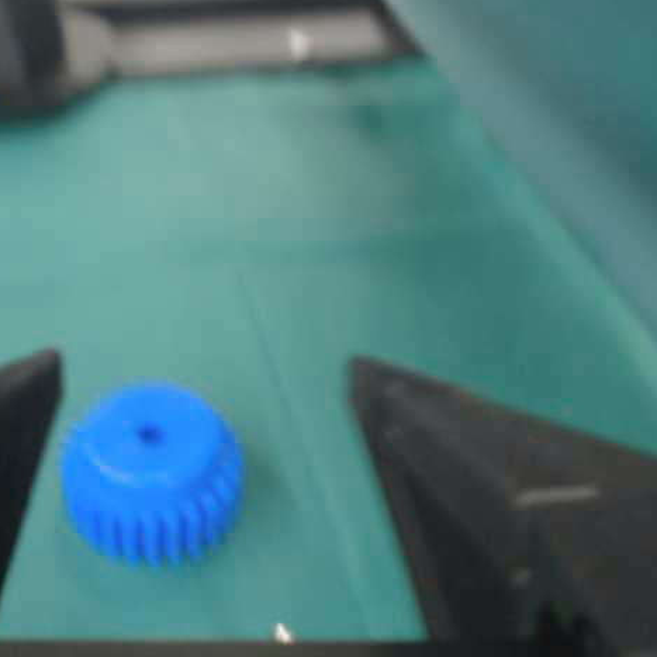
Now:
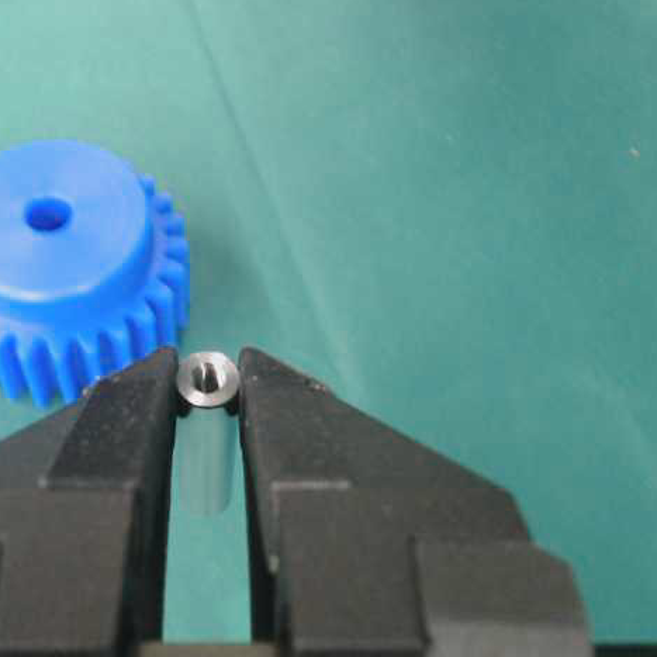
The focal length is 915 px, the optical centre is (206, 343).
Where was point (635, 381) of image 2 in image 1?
hidden
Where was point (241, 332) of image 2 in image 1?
[276, 523]
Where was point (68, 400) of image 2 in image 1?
[152, 562]
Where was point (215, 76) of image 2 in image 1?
[264, 343]
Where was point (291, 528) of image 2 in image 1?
on the gripper
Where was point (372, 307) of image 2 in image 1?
[372, 511]
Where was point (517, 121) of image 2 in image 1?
[482, 386]
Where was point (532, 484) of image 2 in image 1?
hidden
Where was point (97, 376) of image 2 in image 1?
[175, 544]
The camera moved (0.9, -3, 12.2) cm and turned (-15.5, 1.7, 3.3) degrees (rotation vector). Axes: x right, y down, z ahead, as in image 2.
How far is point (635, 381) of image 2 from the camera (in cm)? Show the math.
Same point in image 1: hidden, so can't triangulate
Estimated depth ≈ 28.3 cm
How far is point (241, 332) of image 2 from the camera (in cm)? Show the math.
Same point in image 1: (276, 523)
Lens distortion: small
Corrected for the turn = (276, 523) rotated by (15.5, -1.7, -3.3) degrees = (251, 270)
Parallax in y = 270 - 332 = -62 px
Pixels from centre = 270 - 343 = -73 px
Depth = (focal length · move down - pixels from centre · move ahead) / parallax = (915 · (-3) - (-73) · 12.2) / (-62) = (-2745 - (-890.6)) / (-62) = -1854.4 / (-62) = 29.9 cm
